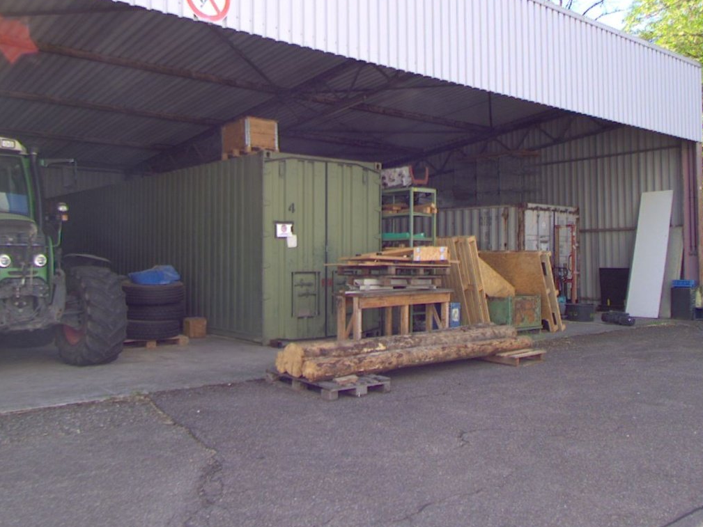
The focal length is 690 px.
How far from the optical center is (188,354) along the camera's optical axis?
956 cm

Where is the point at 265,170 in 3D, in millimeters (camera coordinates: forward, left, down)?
(10299, 1293, -1346)

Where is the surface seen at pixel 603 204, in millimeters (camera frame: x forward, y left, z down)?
(17813, -6384, -1458)

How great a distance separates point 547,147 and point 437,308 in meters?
9.04

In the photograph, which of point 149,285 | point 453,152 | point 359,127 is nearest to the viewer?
point 149,285

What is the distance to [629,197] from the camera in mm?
17286

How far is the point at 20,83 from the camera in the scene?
13.8 m

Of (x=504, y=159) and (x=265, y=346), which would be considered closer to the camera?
(x=265, y=346)

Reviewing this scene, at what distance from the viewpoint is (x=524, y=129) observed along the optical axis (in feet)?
64.1

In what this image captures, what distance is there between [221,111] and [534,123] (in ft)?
28.0

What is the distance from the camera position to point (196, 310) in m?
11.8

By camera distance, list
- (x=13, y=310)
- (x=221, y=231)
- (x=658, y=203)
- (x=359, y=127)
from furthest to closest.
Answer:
(x=359, y=127)
(x=658, y=203)
(x=221, y=231)
(x=13, y=310)

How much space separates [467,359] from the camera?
9.19 metres

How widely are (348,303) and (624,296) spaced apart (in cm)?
1033

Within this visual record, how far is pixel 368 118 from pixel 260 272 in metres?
9.23

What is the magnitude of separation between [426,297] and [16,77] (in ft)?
30.7

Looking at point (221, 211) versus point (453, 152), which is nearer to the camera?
point (221, 211)

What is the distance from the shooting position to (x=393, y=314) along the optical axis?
462 inches

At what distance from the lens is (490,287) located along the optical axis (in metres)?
12.2

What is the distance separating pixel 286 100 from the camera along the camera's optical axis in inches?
646

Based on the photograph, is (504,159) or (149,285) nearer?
(149,285)

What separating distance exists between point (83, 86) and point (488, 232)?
32.5 ft

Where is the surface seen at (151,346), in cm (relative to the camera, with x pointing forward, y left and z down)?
(1035, 302, 120)
